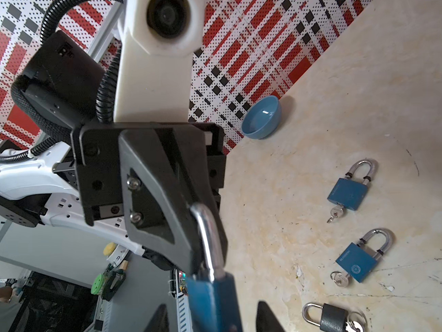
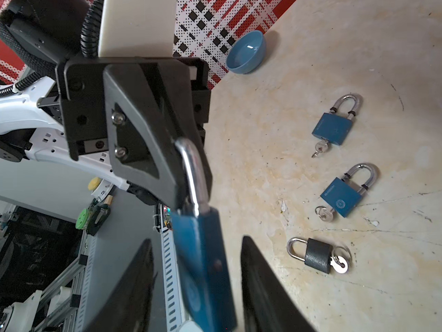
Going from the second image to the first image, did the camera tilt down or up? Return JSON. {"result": "up"}
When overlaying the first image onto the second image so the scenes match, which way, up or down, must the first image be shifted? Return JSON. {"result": "up"}
